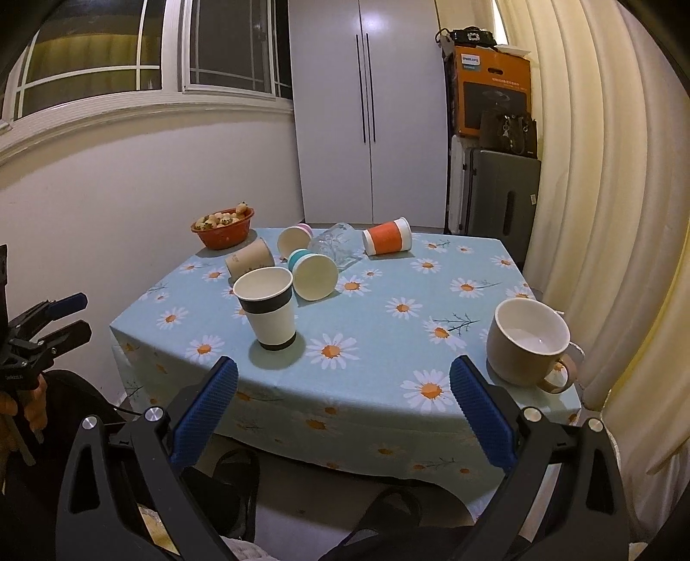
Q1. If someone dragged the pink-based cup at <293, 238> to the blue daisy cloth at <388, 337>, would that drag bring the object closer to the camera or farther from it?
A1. Closer

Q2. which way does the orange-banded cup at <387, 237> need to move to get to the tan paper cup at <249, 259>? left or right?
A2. Left

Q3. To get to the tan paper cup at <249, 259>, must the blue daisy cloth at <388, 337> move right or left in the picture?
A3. Left

